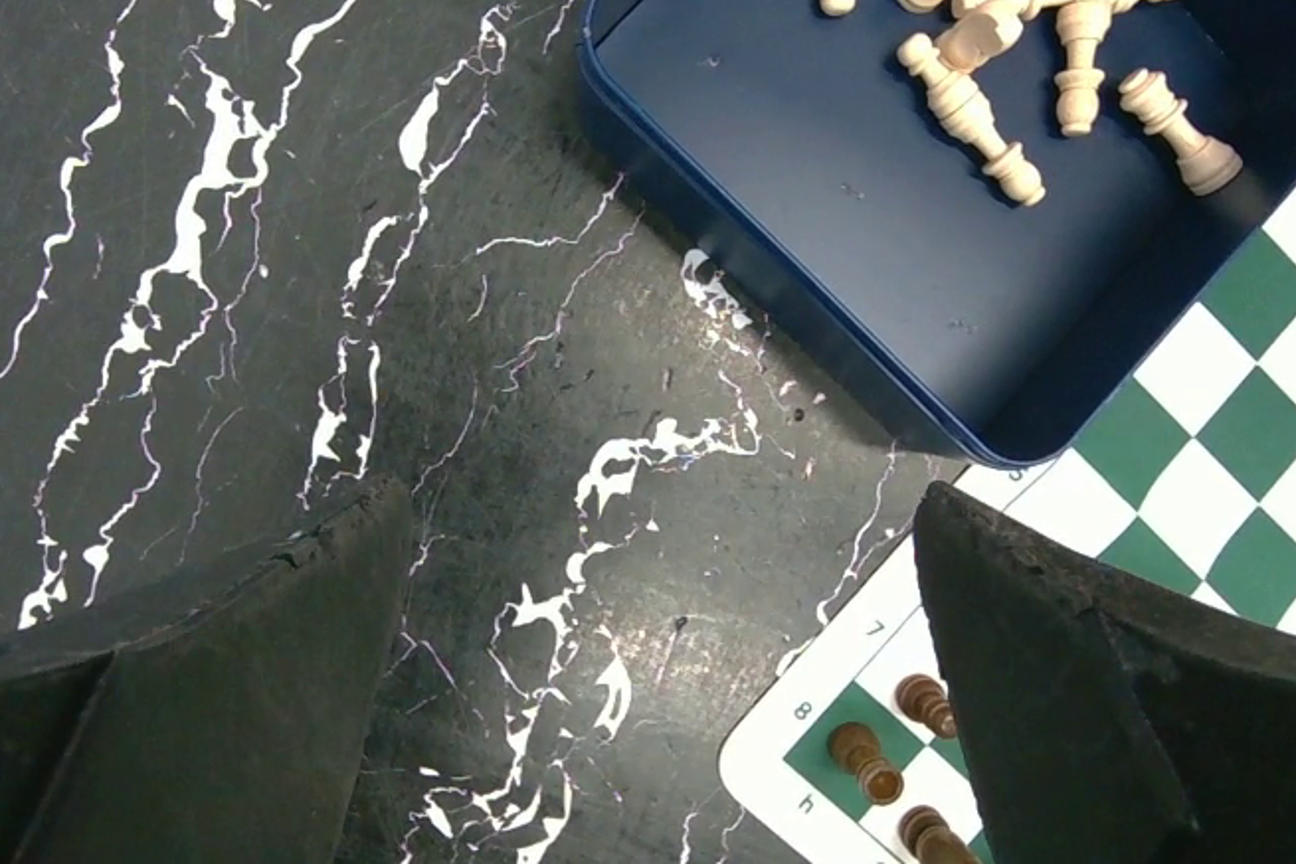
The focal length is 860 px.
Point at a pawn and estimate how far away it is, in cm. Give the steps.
Position in the image: (1209, 163)
Edges: (1128, 78), (1226, 184)
Span in pixels = sqrt((1226 - 1128)**2 + (184 - 78)**2) = 144 px
Real span ~ 4.9 cm
Distance = focal length * real span / span in pixels = 860 * 4.9 / 144 = 29.3 cm
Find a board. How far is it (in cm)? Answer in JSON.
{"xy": [1291, 477], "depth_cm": 31.3}
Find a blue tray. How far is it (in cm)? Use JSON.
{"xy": [976, 309], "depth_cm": 29.3}
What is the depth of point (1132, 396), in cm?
30.4
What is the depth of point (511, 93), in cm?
27.5
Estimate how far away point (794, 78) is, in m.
0.284
